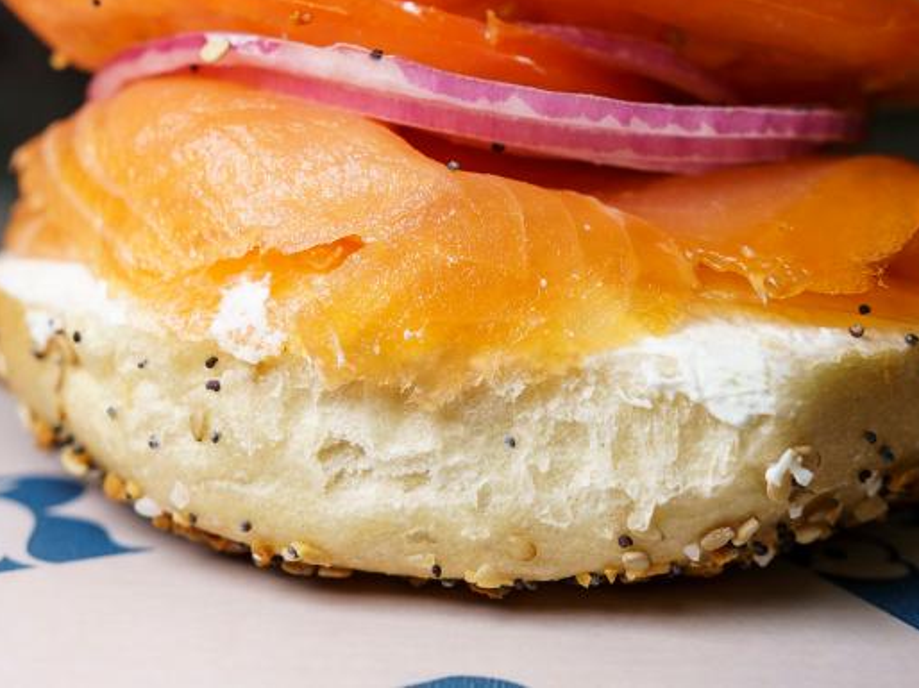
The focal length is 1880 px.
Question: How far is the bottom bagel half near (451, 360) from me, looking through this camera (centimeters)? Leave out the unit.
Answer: 18.7

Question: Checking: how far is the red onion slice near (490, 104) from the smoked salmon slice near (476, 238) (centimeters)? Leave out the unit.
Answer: 1.6

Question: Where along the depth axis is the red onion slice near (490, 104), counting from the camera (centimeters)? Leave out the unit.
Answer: 19.9

